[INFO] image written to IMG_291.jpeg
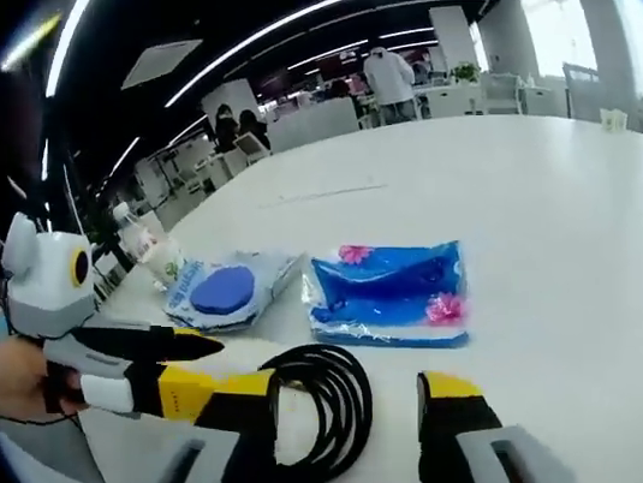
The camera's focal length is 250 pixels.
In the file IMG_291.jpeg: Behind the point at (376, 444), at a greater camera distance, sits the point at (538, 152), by 0.232 m.
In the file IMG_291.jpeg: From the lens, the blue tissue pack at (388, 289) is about 0.197 m away.
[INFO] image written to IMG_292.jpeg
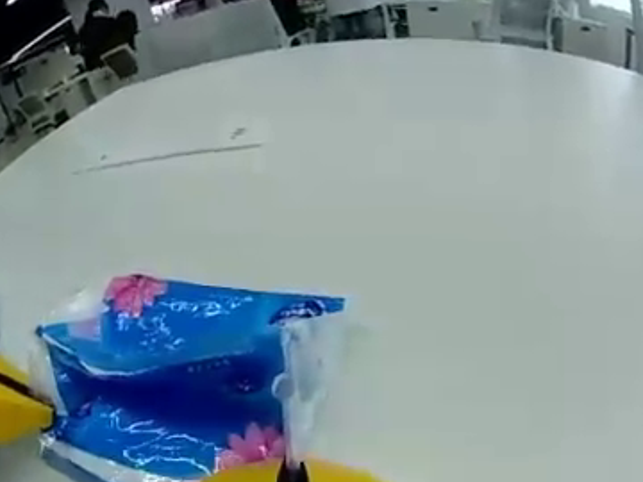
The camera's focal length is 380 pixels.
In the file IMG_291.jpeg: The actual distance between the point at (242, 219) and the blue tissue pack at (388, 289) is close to 0.409 m.
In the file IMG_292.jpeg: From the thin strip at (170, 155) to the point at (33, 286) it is 0.195 m.
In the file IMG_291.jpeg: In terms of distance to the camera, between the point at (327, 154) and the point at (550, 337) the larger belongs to the point at (327, 154).
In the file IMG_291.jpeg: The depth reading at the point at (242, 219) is 0.527 m.
